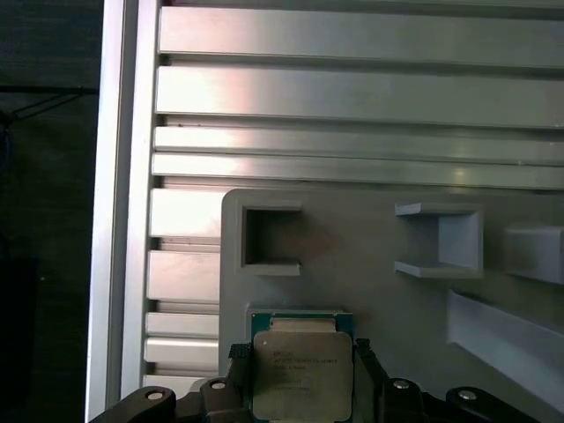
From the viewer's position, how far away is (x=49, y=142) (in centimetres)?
109.0

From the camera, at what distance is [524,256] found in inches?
7.88

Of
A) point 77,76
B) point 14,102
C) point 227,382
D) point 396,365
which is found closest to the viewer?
point 227,382

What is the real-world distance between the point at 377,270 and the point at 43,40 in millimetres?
1359

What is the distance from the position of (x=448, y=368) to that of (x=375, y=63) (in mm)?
199

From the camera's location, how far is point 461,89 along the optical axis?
225 millimetres

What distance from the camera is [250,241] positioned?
19.8 centimetres

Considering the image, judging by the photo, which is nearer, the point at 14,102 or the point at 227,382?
the point at 227,382

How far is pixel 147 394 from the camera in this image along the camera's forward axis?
4.10 inches

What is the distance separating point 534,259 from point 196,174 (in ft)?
0.673

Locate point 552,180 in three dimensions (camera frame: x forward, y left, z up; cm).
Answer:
(22.4, -17.6, 2.3)

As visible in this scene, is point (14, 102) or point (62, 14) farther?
point (62, 14)

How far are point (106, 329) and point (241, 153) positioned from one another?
0.143 m

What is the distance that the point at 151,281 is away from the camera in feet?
0.735

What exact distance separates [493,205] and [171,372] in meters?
0.231

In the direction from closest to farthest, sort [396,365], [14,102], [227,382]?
[227,382], [396,365], [14,102]

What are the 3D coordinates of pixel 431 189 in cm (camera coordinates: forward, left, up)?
(22.4, -9.7, 1.7)

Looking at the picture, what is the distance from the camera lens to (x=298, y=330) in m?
0.152

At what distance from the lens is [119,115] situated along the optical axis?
226mm

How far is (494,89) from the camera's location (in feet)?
0.738

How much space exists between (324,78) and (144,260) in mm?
165

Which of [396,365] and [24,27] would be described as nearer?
[396,365]

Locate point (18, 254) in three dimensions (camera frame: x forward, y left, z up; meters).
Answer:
(1.076, 0.816, -0.122)
